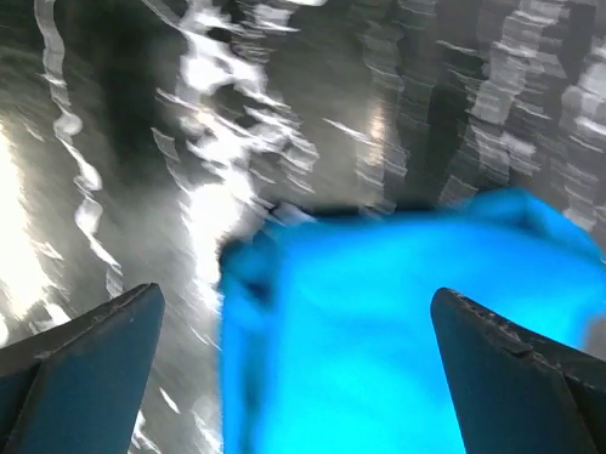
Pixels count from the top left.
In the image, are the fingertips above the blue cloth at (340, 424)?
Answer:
Yes
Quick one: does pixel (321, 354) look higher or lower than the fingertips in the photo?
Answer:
Lower
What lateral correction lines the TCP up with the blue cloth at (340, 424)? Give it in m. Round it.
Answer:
Right by 0.02 meters
